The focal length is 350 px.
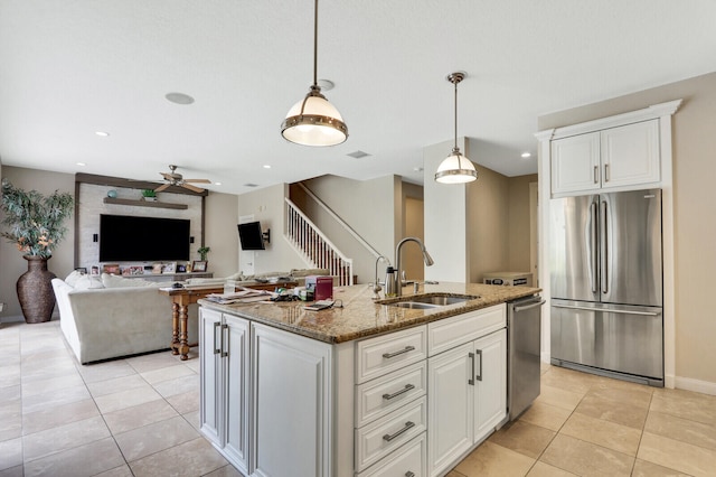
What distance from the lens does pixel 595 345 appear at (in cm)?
349

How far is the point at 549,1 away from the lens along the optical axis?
215cm

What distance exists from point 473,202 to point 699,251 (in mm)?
2983

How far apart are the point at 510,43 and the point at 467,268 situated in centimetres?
283

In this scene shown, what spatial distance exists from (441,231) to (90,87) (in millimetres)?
4212

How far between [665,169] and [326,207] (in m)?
6.47

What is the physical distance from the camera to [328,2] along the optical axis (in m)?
2.17

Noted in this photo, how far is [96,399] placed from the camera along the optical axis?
296 centimetres

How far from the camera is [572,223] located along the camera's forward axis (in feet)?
11.9

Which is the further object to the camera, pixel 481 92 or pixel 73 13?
pixel 481 92

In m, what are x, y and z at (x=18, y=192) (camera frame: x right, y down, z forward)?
(-5.87, -0.80, 6.11)

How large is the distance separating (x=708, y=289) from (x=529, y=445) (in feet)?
7.33

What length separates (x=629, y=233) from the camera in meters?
3.29

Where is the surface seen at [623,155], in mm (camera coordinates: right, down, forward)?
(2540, -797, 3379)

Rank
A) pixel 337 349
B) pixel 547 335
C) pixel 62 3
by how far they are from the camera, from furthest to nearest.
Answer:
pixel 547 335 → pixel 62 3 → pixel 337 349

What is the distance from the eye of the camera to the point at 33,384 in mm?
3254

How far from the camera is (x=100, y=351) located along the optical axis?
3.87 metres

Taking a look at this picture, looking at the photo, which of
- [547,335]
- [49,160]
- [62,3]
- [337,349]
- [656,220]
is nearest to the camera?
[337,349]

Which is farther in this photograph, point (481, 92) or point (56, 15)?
point (481, 92)

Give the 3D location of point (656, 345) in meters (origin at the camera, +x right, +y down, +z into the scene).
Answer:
(2.68, 0.96, 3.18)

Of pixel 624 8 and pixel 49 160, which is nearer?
pixel 624 8

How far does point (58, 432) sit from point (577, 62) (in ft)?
15.4

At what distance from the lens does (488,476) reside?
1.93m
